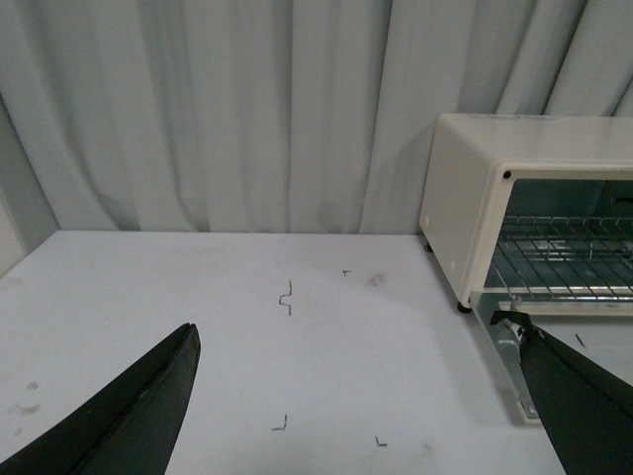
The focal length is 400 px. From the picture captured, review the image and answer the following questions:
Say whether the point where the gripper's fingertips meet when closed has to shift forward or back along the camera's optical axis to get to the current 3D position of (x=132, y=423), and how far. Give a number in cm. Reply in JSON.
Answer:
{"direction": "back", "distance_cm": 3.1}

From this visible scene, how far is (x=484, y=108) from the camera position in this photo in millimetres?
541

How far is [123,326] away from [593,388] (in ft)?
1.61

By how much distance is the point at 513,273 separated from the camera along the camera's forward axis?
19.50 inches

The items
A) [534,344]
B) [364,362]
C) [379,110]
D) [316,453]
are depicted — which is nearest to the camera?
[534,344]

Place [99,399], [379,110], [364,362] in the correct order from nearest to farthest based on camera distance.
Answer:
[99,399]
[364,362]
[379,110]

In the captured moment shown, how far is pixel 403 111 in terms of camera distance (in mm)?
529

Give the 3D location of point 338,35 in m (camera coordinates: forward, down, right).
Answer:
(0.481, -0.255, 0.028)

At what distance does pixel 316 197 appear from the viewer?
0.60 meters

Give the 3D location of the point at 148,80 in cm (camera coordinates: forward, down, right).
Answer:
(50.5, -20.9, -21.6)

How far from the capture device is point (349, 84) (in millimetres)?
512

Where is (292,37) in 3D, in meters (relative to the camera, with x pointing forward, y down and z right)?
(0.491, -0.257, -0.030)

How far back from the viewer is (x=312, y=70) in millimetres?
502

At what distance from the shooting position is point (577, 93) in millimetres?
516

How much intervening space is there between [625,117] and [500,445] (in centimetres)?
47.2

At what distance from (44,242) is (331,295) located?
1.516 feet

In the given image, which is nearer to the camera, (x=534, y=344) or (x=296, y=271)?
(x=534, y=344)

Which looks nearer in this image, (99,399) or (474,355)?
(99,399)

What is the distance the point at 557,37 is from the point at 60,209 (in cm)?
74.5

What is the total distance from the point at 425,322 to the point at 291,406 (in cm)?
19.9

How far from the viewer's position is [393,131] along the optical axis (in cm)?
54.3

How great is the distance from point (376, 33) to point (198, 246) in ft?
1.28

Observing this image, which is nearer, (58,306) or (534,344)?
(534,344)

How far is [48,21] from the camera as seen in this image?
0.48 meters

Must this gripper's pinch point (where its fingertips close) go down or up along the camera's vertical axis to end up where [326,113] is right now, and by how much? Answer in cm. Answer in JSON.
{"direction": "up", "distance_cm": 19.6}

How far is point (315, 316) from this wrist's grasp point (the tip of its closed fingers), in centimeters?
39.5

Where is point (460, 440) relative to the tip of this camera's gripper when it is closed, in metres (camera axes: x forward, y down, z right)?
(0.248, 0.155, 0.120)
